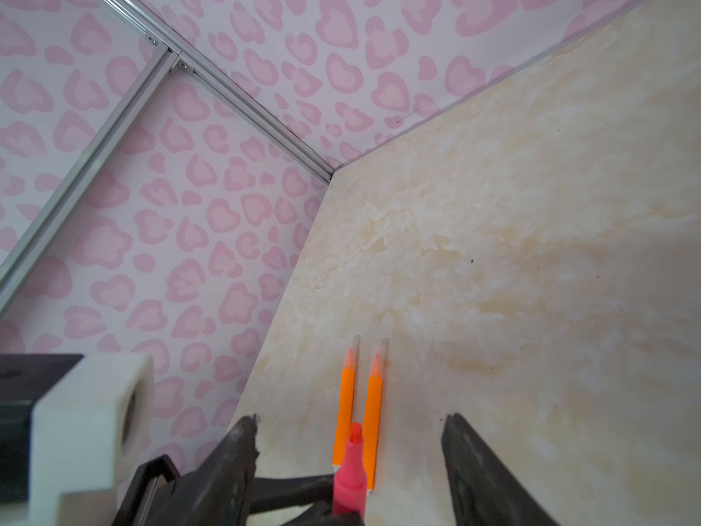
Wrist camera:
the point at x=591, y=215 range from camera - 0.236 m.
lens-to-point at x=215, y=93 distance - 0.637 m.
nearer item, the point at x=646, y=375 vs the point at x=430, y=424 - The point at x=646, y=375.
